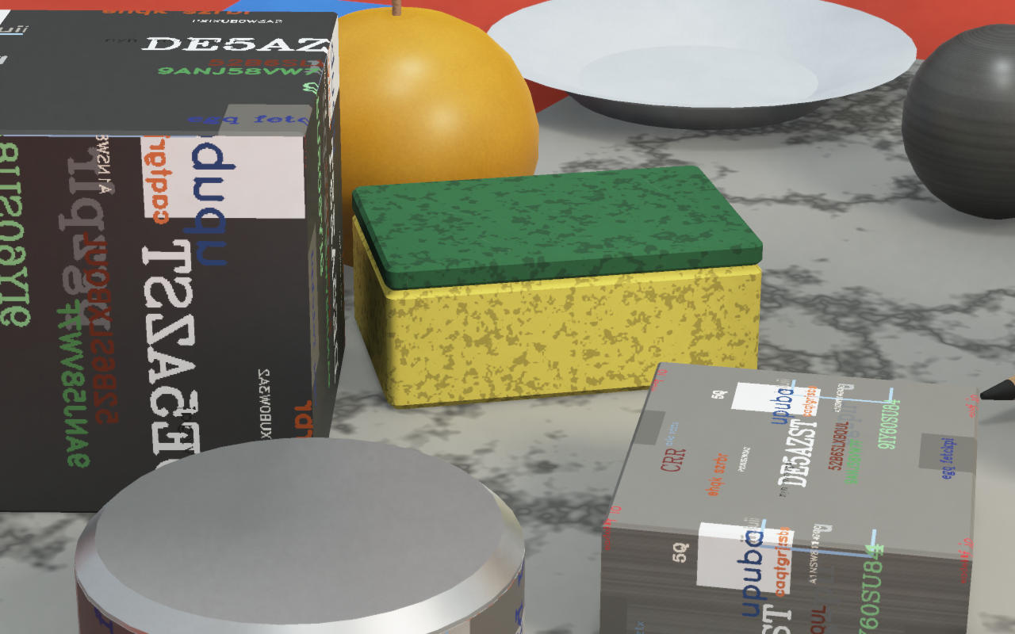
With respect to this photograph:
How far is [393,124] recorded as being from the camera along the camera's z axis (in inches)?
25.17

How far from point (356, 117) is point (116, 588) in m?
0.223

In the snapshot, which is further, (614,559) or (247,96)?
(247,96)

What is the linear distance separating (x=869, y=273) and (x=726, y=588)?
0.729ft

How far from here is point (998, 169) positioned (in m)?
0.696

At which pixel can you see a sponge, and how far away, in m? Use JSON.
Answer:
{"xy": [550, 284], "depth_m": 0.593}

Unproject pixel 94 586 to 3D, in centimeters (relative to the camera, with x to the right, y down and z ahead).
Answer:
(-7.5, 4.9, 44.9)

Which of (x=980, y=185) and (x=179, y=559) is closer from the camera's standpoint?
(x=179, y=559)

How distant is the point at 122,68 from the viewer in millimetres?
554

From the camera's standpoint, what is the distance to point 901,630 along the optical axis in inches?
18.73

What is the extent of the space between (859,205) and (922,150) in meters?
0.034

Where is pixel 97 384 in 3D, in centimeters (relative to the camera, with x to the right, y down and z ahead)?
(-8.9, 1.5, 53.4)

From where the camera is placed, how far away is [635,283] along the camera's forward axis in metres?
0.596

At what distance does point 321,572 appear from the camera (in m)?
0.449

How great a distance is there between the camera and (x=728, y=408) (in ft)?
1.736

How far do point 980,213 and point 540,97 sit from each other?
0.594ft

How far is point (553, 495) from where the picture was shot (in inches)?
21.89
